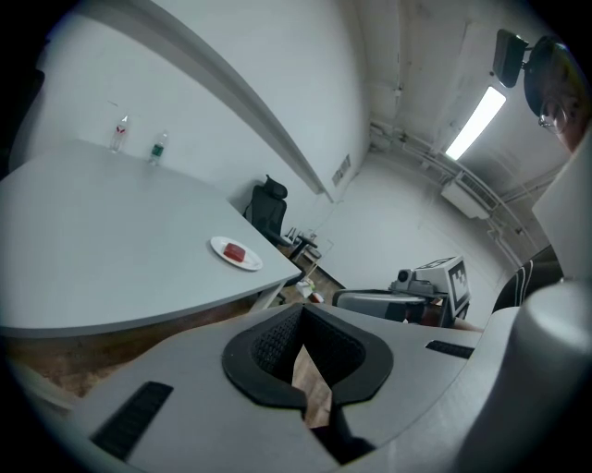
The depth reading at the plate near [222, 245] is 39.8 centimeters.
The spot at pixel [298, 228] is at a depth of 266.0 centimeters.
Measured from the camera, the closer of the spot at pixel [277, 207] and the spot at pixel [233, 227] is the spot at pixel [233, 227].
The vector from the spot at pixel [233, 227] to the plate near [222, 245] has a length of 19.0 centimeters.
